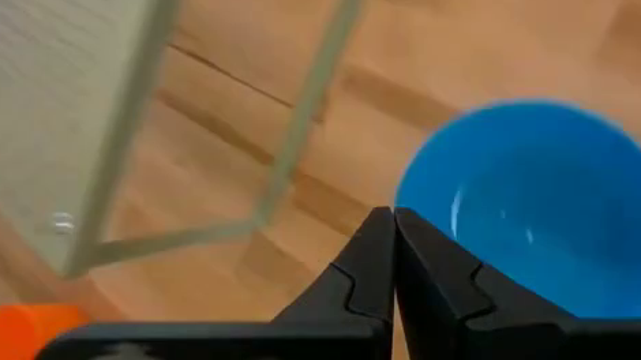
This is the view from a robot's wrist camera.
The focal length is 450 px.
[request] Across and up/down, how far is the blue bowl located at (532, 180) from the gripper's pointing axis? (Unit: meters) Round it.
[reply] Move the gripper 0.08m to the right and 0.03m down.
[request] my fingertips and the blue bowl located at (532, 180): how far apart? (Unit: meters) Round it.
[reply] My estimate: 0.14m.
